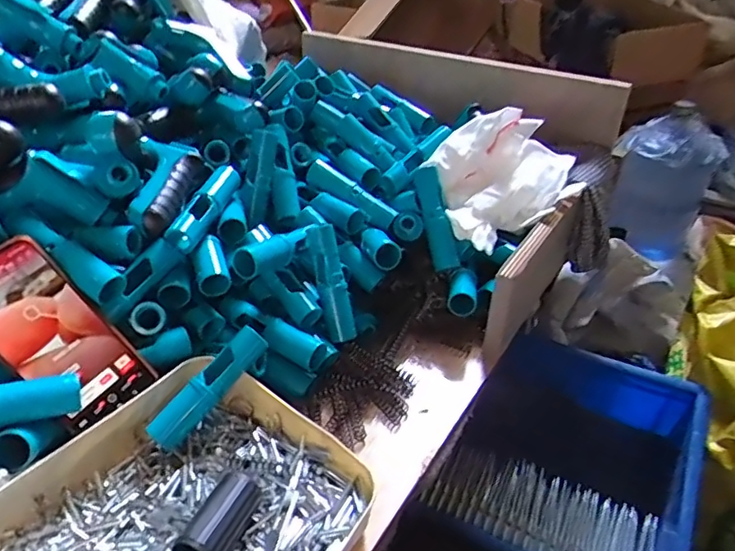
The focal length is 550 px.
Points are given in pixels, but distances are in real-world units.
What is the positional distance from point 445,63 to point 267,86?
0.282 metres

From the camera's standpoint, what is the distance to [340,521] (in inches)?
16.16

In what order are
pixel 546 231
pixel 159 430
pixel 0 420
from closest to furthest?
1. pixel 0 420
2. pixel 159 430
3. pixel 546 231

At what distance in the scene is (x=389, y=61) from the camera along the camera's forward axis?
94.7 cm

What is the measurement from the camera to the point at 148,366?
479 millimetres

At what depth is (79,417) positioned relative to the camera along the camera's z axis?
437 mm

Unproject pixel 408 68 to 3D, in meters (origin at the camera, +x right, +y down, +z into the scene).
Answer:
(0.068, -0.346, 0.924)

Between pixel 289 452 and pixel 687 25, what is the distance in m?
1.759

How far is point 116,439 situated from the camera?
461 millimetres

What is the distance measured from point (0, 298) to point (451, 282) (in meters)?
0.437

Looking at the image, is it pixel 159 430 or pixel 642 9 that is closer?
pixel 159 430

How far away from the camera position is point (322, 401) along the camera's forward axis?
53.4 cm

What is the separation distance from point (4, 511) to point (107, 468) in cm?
7.3

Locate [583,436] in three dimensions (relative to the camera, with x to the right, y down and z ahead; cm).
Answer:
(36.6, 27.3, 93.5)

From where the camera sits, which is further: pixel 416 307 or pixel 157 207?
pixel 416 307

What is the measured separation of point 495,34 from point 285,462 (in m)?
2.321

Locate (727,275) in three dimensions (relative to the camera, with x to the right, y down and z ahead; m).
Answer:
(0.484, -0.001, 0.743)

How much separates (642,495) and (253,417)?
77.2cm

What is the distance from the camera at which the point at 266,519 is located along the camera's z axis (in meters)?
0.406

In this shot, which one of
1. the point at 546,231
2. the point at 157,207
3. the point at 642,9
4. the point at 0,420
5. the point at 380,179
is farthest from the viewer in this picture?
the point at 642,9

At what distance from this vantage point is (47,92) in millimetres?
521

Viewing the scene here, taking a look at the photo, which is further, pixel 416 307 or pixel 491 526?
pixel 491 526

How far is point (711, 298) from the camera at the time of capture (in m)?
0.731
